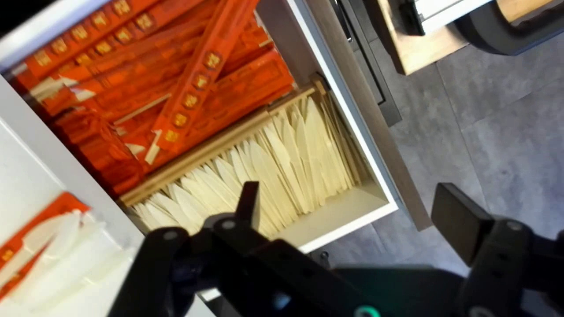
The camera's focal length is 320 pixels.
Which lies at the greater depth: the surface at column 508, row 101 or the surface at column 94, row 36?
The surface at column 508, row 101
Is the surface at column 415, row 81 set back farther from the camera than the surface at column 90, row 20? Reply YES or NO.
YES
Give an estimate of the distance between the surface at column 393, row 29 and the surface at column 94, row 36. Report lengths in inches.
13.0 inches
Which is nearer in depth, the surface at column 157, row 16 or the surface at column 372, row 206?
The surface at column 157, row 16
